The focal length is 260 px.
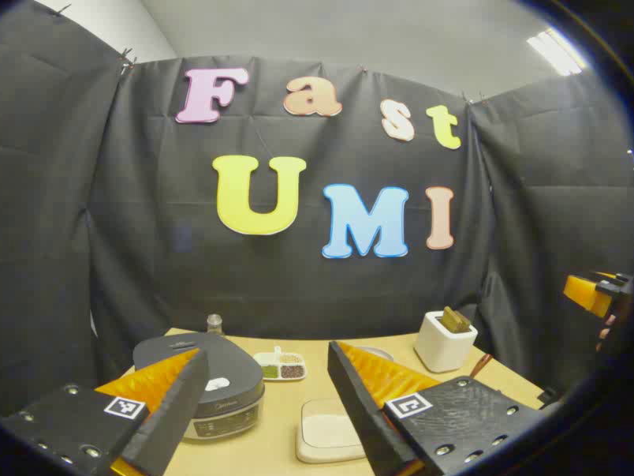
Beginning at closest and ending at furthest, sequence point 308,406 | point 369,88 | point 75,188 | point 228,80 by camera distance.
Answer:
1. point 308,406
2. point 75,188
3. point 228,80
4. point 369,88

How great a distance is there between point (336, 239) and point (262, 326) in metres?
0.485

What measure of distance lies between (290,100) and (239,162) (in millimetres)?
398

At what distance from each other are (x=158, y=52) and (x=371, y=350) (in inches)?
88.18

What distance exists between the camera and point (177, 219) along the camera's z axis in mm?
846

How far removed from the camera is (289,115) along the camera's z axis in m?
0.938

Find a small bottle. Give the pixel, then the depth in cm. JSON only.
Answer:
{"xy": [213, 324], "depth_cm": 65.9}

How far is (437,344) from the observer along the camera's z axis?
0.713 meters

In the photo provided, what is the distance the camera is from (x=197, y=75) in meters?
0.841

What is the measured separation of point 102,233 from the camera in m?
0.756

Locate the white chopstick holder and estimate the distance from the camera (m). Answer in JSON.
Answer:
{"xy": [445, 341], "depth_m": 0.675}

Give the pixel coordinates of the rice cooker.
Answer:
(204, 387)

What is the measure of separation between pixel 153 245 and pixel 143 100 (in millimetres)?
776

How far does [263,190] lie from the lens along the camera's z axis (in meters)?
0.919

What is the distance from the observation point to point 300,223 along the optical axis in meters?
0.951

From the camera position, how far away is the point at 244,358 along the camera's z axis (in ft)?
1.433

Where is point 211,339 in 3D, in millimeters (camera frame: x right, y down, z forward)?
(-227, 265, 494)

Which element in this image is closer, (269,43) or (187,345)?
(187,345)

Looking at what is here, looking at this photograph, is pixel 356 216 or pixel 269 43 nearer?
pixel 356 216

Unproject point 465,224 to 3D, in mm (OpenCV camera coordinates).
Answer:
(765, -66, 1124)
